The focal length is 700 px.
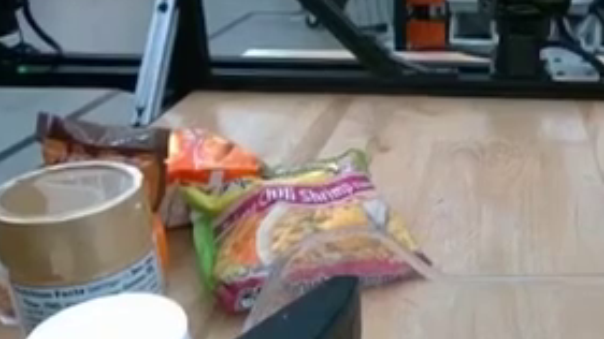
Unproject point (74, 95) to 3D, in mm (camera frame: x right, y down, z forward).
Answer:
(-258, -86, 869)

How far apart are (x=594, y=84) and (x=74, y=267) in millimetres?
581

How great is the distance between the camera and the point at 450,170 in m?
0.566

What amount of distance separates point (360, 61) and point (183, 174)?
365mm

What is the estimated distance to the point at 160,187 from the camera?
0.355 m

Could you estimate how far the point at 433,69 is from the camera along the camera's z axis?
76.0cm

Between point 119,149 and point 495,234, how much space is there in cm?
25.0

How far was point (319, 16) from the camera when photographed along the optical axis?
2.475 feet

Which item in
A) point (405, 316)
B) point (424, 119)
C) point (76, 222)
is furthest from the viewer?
point (424, 119)

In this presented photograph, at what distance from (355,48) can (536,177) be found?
293 millimetres

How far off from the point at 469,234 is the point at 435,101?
28.6 centimetres

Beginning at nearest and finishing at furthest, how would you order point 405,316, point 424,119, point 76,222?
1. point 76,222
2. point 405,316
3. point 424,119

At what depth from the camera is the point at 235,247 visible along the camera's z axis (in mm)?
406

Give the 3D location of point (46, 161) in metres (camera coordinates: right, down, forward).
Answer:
(-0.123, -0.003, 0.369)

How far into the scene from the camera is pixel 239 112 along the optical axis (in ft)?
2.420

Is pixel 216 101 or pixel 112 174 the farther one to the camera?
pixel 216 101

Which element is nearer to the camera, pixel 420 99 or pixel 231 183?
pixel 231 183

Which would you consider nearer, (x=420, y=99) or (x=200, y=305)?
(x=200, y=305)

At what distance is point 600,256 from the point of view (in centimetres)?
42.3

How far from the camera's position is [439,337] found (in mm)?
367

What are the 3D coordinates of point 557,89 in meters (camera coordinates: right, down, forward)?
(0.271, -0.086, 0.705)

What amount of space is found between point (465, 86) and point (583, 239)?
0.320 m

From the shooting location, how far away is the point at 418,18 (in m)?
2.762
